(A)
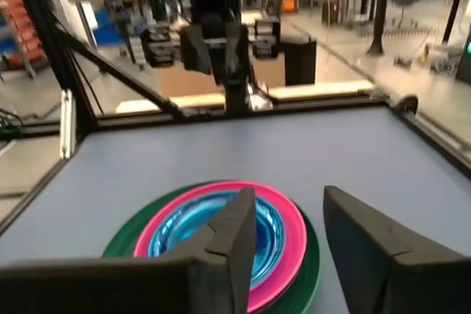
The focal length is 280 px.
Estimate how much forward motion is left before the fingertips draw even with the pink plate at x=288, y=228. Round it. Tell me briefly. Estimated 0.18 m.
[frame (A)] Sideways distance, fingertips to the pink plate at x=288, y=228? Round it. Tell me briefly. Approximately 0.02 m to the right.
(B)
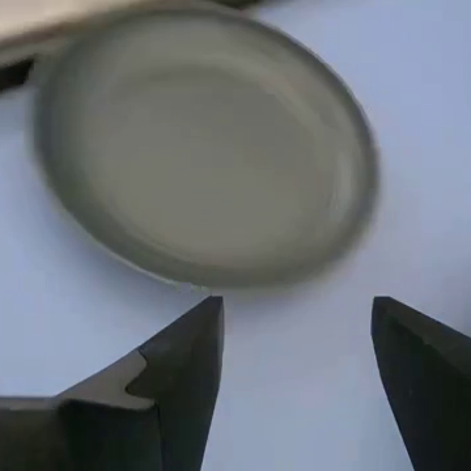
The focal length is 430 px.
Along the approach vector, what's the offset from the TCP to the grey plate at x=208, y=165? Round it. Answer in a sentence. I'd say 0.16 m.
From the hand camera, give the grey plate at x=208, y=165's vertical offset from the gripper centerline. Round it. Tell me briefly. Approximately 0.01 m up.
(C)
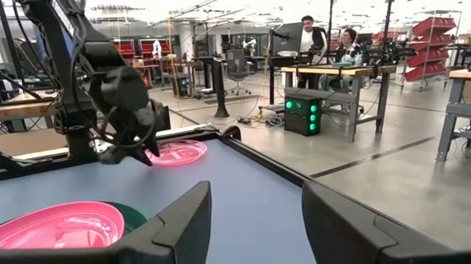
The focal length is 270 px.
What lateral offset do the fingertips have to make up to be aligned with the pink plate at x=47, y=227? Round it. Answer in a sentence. It's 0.26 m to the left.
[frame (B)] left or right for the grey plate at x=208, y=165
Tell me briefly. Looks like left.
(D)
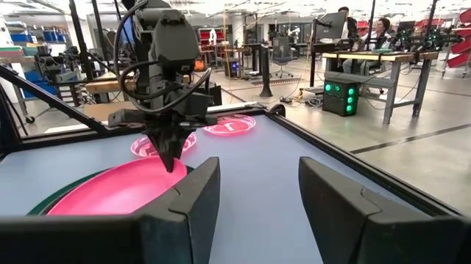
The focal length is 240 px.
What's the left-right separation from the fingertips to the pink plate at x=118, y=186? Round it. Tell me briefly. Just about 0.21 m to the left.
